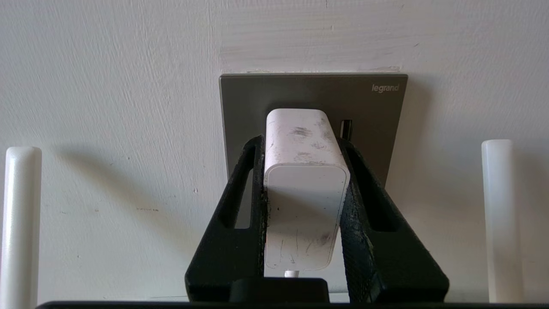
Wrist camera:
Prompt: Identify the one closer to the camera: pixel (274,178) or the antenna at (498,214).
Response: pixel (274,178)

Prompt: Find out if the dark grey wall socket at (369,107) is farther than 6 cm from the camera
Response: yes

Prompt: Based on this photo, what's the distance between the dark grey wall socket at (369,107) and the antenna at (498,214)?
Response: approx. 8.8 cm

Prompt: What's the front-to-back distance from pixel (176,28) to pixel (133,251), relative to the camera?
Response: approx. 5.7 cm

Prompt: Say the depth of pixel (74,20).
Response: approx. 12.6 cm

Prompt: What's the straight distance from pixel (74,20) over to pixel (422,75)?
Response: approx. 17.0 cm

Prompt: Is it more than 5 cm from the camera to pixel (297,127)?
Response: yes

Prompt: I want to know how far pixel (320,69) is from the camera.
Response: approx. 14.2 cm

